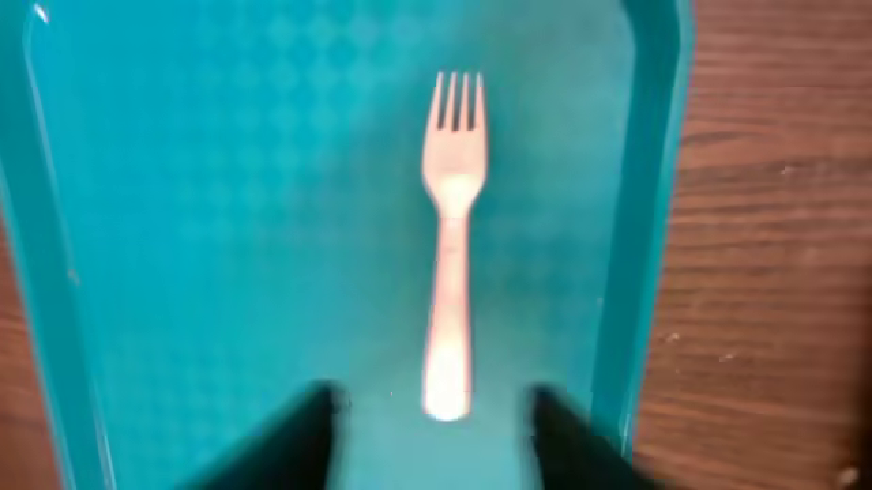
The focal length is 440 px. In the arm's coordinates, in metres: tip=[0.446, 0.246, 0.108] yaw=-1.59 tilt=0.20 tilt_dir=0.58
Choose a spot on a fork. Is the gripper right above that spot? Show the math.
Fork: at (450, 245)
Going straight down, the gripper lands at: (459, 266)
Error right in the image ≈ -0.004 m
Error up in the image ≈ 0.010 m
Image right, in the arm's axes = (cos(yaw), sin(yaw)) = (cos(-1.59), sin(-1.59)) = (-0.019, -1.000)
Image up, in the arm's axes = (-sin(yaw), cos(yaw)) = (1.000, -0.019)
Move = error right · image right + error up · image up = -0.004 · (-0.019, -1.000) + 0.010 · (1.000, -0.019) = (0.010, 0.004) m
Target = tip + move = (0.446, 0.246) + (0.010, 0.004) = (0.456, 0.250) m
Distance to move = √(0.010² + 0.004²) = 0.011 m
Lined up (within 0.02 m)? 0.011 < 0.02, so yes
